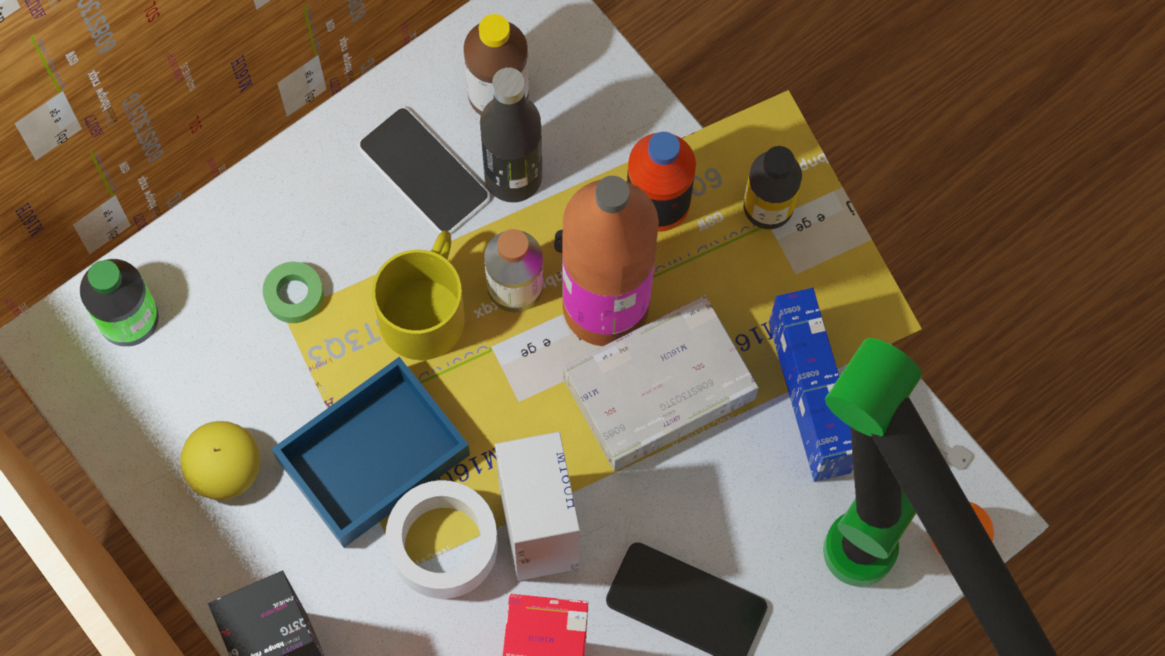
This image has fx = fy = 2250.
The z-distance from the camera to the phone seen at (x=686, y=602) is 2.18 m.
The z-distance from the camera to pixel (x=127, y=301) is 2.17 m.
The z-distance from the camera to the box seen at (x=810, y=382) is 2.17 m.
